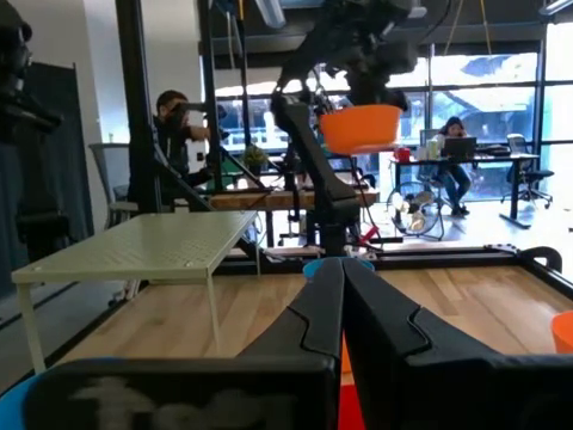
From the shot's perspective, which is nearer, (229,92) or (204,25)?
(204,25)

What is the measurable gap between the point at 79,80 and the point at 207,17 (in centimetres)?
185.9

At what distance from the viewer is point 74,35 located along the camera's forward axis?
3237 millimetres

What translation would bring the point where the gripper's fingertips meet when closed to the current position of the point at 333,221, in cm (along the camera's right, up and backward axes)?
(7.5, 0.6, -64.1)

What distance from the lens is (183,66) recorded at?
3.98 m

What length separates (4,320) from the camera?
2643mm

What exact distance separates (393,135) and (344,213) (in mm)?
201

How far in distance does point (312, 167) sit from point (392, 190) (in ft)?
11.00

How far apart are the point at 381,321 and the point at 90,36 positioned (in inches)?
153.37

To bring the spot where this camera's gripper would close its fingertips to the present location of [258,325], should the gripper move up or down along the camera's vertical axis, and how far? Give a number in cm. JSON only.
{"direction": "down", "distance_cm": 14.2}

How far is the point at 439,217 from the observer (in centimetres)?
396.7

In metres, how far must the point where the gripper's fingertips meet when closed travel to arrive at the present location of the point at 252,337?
0.46

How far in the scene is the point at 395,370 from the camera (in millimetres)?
64

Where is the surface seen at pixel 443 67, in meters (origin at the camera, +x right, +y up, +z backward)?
(1.736, 1.627, -4.161)

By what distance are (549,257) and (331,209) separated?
1.400ft

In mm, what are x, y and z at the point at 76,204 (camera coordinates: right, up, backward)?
(-1758, 86, -3385)

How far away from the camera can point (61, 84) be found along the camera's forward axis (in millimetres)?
3200

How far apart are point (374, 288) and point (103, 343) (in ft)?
1.83

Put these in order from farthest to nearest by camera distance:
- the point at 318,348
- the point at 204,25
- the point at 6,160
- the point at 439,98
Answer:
1. the point at 439,98
2. the point at 6,160
3. the point at 204,25
4. the point at 318,348

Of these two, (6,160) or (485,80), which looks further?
(485,80)

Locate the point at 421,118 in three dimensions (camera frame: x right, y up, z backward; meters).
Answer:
(1.536, 1.086, -4.292)

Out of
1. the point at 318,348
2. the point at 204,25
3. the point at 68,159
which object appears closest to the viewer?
the point at 318,348

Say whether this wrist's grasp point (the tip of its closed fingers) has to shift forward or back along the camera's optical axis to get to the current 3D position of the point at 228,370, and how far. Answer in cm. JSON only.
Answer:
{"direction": "back", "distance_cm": 7.4}

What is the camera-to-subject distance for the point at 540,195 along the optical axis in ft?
13.70

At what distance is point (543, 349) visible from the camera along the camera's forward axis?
45.0 centimetres

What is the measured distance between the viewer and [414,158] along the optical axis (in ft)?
11.79

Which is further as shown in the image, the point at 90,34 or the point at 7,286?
the point at 90,34
